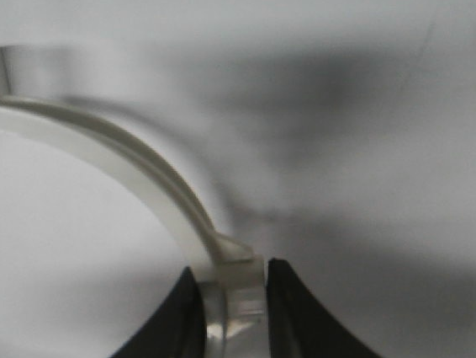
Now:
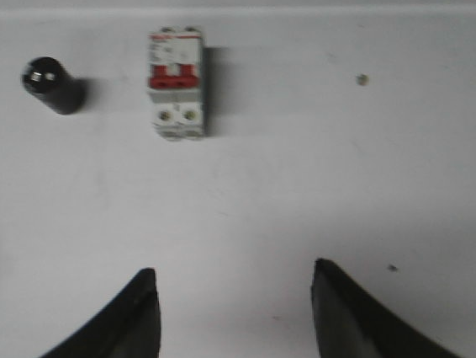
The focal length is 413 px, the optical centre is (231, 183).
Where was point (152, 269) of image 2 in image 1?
on the gripper
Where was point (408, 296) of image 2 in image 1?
out of view
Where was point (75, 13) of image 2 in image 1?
out of view
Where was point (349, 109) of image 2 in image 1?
out of view
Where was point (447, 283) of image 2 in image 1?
out of view
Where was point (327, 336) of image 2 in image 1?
on the gripper
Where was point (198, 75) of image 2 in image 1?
out of view
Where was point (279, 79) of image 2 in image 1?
out of view
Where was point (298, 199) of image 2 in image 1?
out of view
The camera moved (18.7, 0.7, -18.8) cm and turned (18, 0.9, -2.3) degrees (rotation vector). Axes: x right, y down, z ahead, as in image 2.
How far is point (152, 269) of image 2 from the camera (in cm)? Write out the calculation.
Match in image 1: it moves with the camera, so can't triangulate
Depth by eye ≈ 11.1 cm
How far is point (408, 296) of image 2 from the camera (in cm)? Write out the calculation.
Match in image 1: out of view, so can't triangulate
Depth by eye ≈ 32.0 cm
